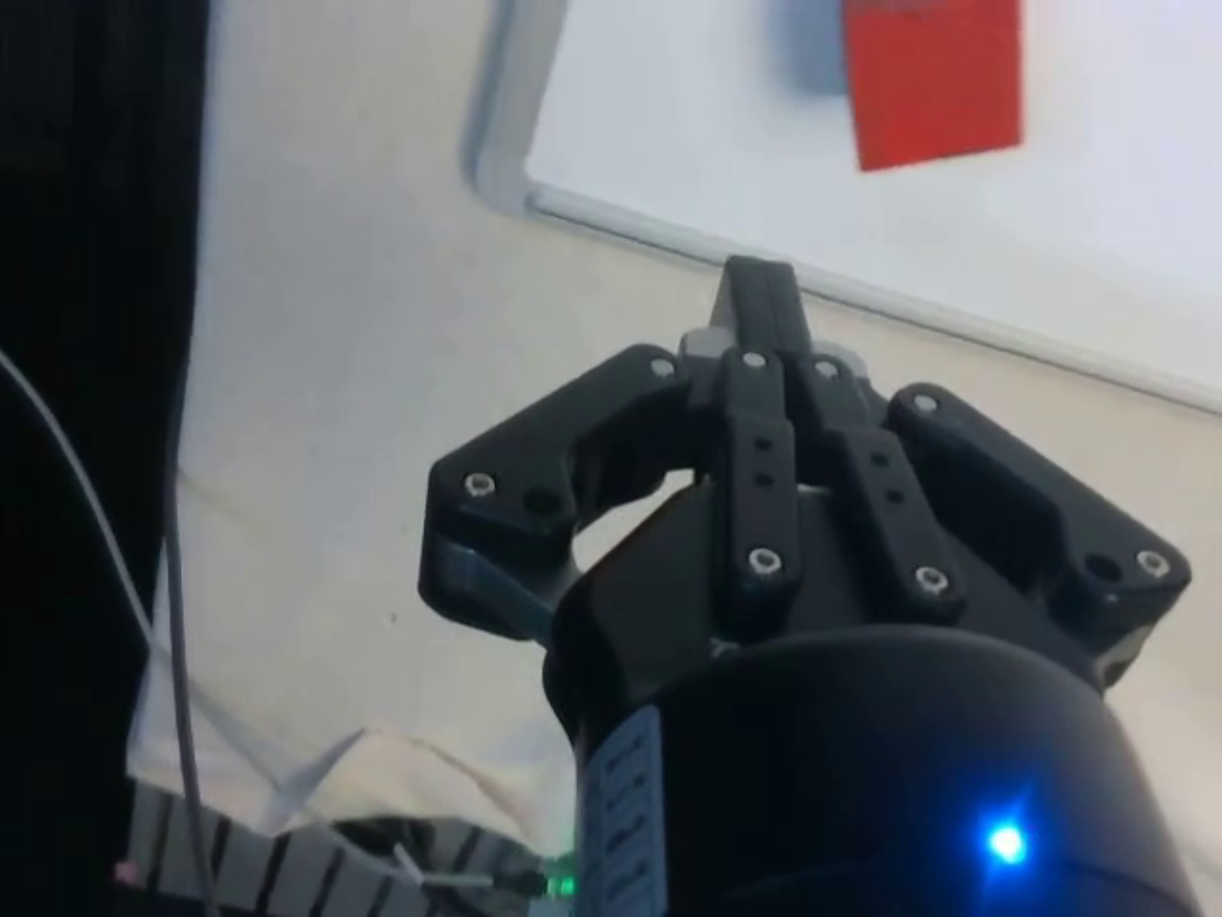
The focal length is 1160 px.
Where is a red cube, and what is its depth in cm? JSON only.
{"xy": [930, 75], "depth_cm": 33.5}
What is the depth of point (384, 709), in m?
0.680
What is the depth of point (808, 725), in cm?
11.2
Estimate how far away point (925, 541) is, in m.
0.148
